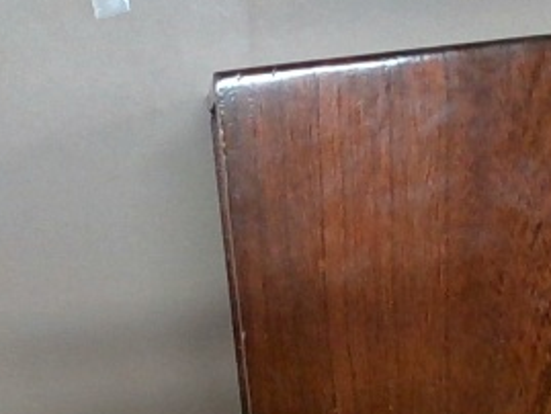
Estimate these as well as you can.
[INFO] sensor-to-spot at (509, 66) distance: 34.7 cm
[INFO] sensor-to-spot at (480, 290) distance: 35.4 cm
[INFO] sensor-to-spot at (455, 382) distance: 35.6 cm
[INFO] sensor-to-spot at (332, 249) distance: 34.5 cm
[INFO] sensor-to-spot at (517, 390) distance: 36.0 cm
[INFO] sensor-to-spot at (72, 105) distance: 53.5 cm
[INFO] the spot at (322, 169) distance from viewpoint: 34.2 cm
